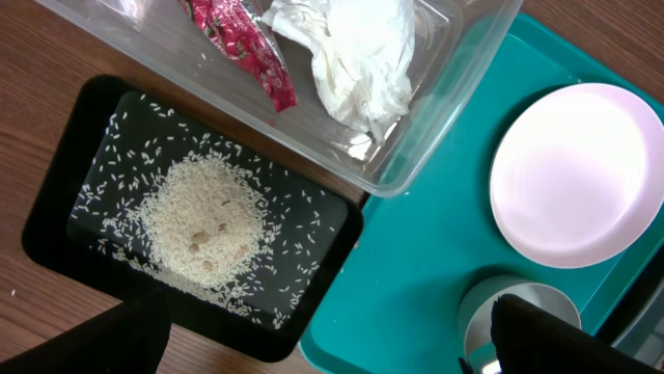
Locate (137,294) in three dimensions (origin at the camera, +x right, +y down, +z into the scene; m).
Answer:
(-0.198, 0.107, 0.337)

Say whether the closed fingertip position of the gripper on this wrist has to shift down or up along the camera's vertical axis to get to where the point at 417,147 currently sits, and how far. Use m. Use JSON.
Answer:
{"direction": "up", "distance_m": 0.065}

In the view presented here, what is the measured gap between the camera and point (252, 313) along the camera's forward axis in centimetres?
36.7

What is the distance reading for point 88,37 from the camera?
1.026ft

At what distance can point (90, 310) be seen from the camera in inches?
14.23

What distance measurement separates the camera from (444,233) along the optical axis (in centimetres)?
36.0

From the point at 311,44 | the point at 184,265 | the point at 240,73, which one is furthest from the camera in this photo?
the point at 184,265

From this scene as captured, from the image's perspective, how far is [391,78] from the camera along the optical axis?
0.299 meters

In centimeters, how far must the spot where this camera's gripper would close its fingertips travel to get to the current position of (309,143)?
24.9

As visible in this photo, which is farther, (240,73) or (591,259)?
(591,259)

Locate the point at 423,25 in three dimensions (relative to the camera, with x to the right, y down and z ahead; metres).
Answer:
(0.085, -0.153, 0.314)

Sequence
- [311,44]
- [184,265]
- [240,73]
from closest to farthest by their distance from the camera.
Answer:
[311,44] → [240,73] → [184,265]

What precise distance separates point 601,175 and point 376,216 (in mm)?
245

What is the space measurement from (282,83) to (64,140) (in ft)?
0.647

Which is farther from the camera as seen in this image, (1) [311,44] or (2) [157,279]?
(2) [157,279]

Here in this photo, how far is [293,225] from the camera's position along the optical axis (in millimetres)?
350

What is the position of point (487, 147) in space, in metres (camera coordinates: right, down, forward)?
(0.158, -0.043, 0.345)

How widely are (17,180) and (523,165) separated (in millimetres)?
512

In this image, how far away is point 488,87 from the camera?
13.13 inches

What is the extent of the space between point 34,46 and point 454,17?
0.394m

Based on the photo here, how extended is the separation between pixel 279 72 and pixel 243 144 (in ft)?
0.269

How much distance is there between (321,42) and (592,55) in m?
0.278

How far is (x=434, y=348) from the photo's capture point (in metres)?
0.387

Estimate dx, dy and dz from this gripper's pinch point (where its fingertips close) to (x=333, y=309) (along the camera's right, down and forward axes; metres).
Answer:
(0.001, 0.099, 0.275)

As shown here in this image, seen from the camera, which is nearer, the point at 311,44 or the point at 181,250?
the point at 311,44

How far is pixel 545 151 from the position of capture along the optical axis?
0.346m

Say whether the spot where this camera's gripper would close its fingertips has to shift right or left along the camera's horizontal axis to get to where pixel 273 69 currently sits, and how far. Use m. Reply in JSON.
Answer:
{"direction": "left", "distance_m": 0.051}
